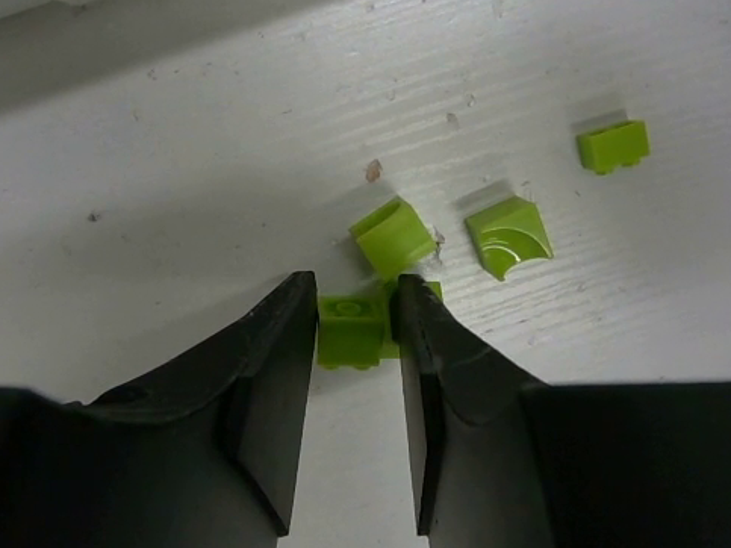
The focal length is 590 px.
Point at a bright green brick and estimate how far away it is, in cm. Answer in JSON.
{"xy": [615, 146], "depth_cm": 15.6}
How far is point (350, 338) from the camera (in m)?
0.143
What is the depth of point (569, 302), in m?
0.170
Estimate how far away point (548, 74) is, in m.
0.156
